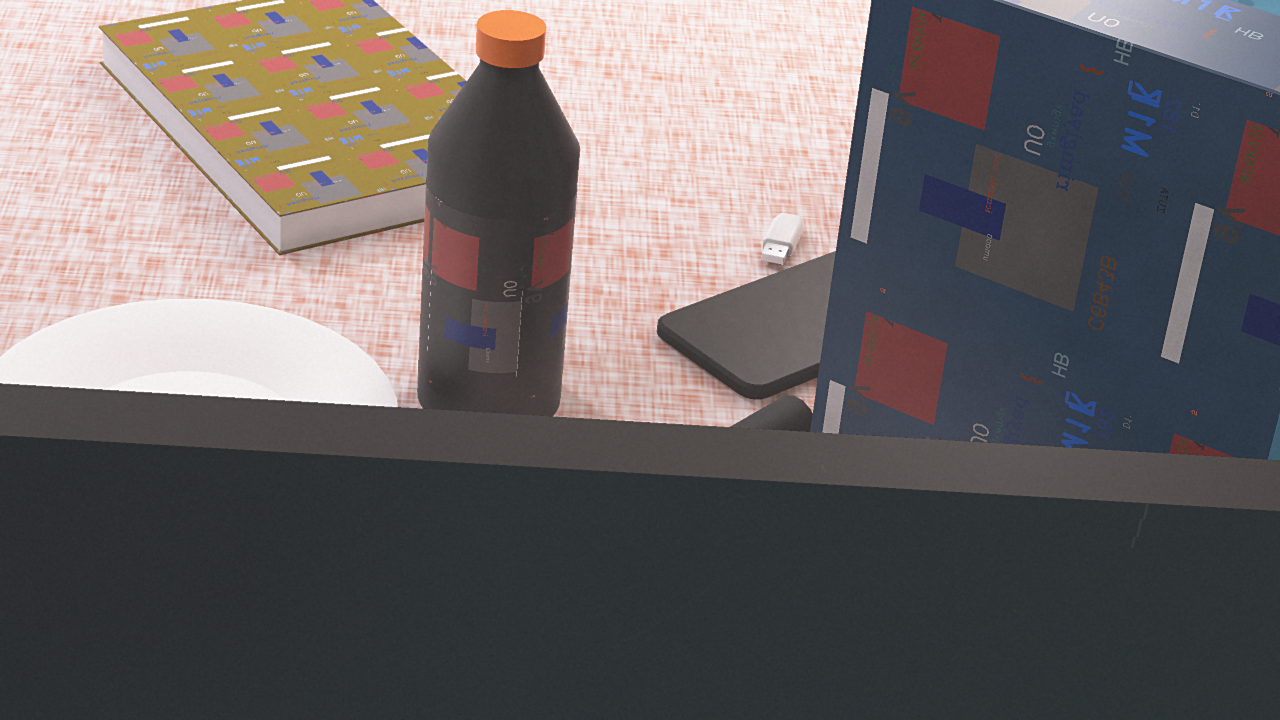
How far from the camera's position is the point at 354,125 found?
4.595 feet

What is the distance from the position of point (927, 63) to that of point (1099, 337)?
0.119 m

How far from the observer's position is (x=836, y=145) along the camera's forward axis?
1477 mm

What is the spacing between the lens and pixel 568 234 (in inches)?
46.27

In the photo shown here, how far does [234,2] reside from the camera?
1.514 metres

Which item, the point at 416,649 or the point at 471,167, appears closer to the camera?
the point at 416,649

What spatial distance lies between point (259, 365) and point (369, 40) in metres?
0.318

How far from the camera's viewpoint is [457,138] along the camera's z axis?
3.748 ft

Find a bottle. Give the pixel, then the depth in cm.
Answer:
(498, 232), 115.1 cm

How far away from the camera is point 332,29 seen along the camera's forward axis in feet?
4.904

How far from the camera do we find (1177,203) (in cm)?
92.6

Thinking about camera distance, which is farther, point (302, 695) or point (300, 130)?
point (300, 130)

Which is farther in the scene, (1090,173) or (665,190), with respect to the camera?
(665,190)

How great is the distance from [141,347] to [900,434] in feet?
1.267

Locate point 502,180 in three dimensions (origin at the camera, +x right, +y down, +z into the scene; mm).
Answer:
(-59, -77, 1137)

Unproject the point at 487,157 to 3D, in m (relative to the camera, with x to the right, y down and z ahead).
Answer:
(-0.066, -0.087, 1.137)

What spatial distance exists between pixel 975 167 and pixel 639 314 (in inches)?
14.42

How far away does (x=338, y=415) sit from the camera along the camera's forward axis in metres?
0.584
